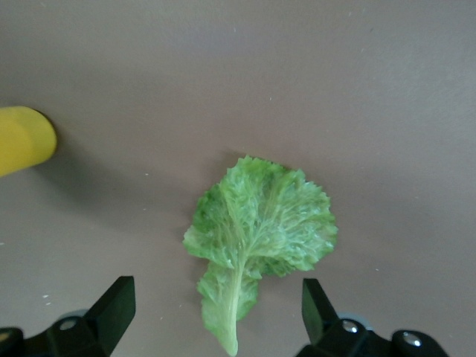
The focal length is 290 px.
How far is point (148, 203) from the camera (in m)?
0.252
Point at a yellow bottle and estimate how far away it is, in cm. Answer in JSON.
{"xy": [27, 133], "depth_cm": 20.7}
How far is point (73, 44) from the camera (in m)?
0.213
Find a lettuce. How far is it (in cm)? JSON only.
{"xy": [263, 221], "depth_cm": 22.8}
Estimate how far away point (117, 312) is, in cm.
12.9
